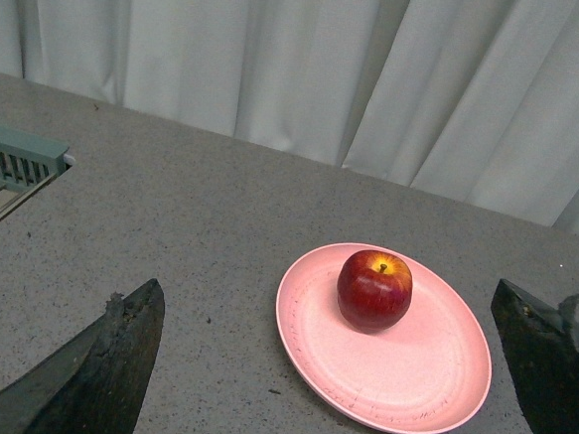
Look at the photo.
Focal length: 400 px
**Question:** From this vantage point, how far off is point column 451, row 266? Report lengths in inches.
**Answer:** around 21.6 inches

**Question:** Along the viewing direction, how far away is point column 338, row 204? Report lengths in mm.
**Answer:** around 610 millimeters

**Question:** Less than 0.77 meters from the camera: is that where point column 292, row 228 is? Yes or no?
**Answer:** yes

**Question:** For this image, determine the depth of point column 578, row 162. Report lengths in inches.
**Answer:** around 24.8 inches

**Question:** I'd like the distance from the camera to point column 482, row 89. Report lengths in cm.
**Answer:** around 58.3 centimeters

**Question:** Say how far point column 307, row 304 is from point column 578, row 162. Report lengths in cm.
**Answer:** around 52.1 centimeters

